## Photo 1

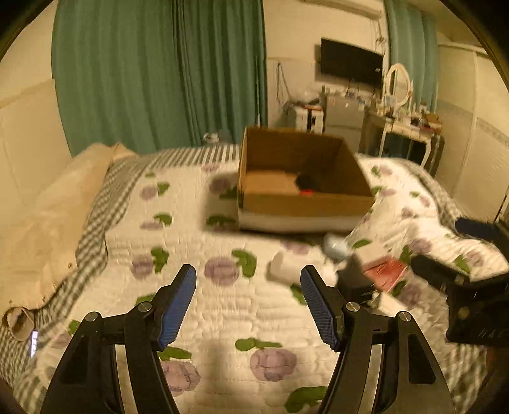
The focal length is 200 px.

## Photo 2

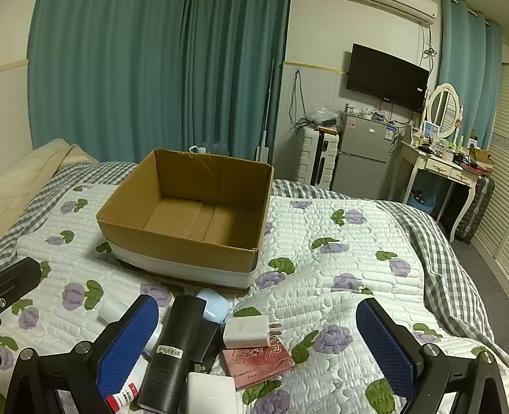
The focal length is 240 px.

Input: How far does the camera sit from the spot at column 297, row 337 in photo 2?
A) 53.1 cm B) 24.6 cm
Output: B
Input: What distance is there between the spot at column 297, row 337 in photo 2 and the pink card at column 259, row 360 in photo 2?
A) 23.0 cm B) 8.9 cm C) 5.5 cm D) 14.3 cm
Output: C
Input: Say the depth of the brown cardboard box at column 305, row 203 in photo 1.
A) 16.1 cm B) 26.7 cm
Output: B
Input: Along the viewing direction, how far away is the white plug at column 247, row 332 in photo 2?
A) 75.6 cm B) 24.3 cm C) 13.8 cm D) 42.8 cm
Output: B
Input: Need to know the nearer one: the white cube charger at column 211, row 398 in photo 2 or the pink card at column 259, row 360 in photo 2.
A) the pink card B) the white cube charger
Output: B
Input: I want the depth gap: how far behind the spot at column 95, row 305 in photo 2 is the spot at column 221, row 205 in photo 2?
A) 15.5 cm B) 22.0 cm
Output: B
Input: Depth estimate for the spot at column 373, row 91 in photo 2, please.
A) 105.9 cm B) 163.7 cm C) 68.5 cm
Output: B
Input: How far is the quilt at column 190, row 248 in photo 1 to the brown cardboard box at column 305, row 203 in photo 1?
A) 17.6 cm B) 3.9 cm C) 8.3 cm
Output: A
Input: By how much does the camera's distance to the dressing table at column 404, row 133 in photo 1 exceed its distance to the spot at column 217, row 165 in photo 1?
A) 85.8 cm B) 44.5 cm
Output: A
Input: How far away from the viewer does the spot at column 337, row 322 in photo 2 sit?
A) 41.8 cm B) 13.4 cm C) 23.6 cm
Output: C
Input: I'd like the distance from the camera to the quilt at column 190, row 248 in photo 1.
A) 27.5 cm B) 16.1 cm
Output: A
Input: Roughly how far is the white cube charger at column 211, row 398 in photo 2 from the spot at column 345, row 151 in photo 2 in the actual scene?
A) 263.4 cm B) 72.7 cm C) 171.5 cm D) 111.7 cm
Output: C
